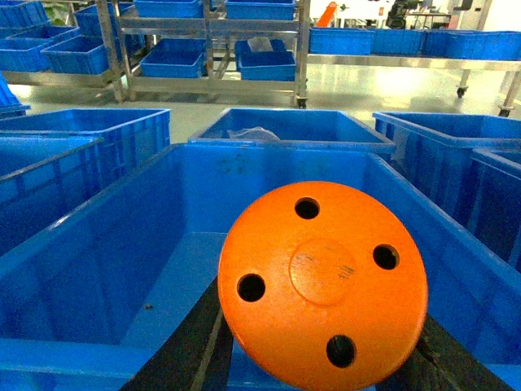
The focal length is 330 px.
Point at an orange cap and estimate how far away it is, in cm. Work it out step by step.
Location: (322, 281)
Edge pixels: (218, 286), (426, 286)
Apparent size = 426 - 218 = 208 px
Physical size: about 4.3 cm
Distance from the camera = focal length * physical size / apparent size = 330 * 4.3 / 208 = 6.8 cm
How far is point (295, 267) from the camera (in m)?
0.066
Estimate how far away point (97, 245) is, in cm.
28.1
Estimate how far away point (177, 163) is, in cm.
50.3
